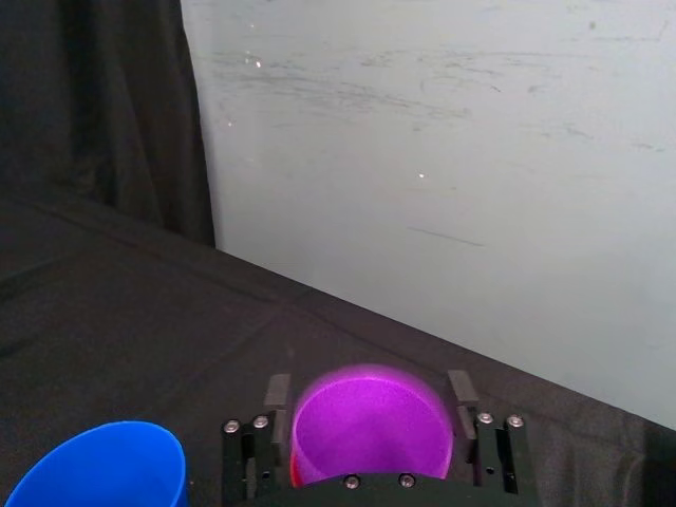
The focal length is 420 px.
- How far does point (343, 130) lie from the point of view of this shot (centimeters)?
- 66.9 cm.
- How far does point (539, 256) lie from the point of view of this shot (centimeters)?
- 57.8 cm.
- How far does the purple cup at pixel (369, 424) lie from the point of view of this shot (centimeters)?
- 19.0 cm.
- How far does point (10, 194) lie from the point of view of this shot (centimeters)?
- 64.2 cm.
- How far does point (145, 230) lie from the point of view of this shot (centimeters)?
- 54.3 cm.
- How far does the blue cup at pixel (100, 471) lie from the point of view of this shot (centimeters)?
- 18.8 cm.
